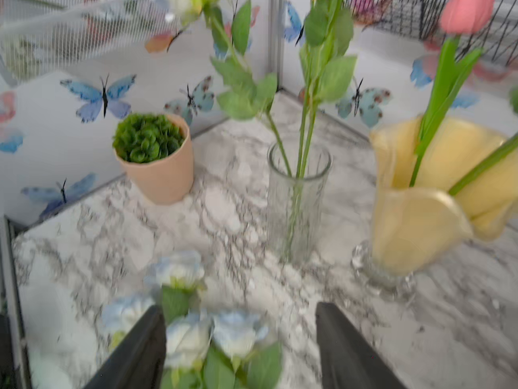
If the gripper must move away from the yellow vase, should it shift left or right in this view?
Left.
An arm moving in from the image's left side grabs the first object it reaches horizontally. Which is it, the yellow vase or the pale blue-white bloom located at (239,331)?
The pale blue-white bloom.
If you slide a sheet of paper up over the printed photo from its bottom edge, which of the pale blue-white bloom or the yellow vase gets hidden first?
The pale blue-white bloom.
